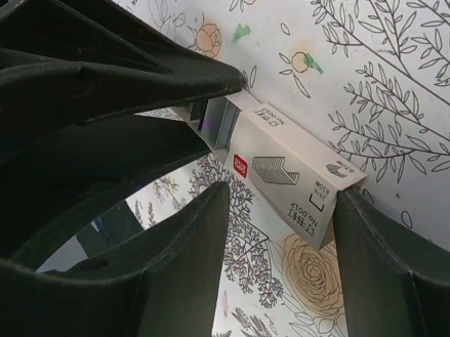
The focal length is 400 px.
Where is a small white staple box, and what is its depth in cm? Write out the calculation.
Pixel: (296, 172)
Edges: (267, 200), (313, 137)
Apparent size = √((313 - 267)² + (200 - 137)²) = 78 px
Physical size ≈ 3.0 cm
Depth = focal length × physical size / apparent size = 400 × 3.0 / 78 = 15.4 cm
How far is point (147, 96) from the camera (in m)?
0.134
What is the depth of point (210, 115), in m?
0.179
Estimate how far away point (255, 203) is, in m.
0.190
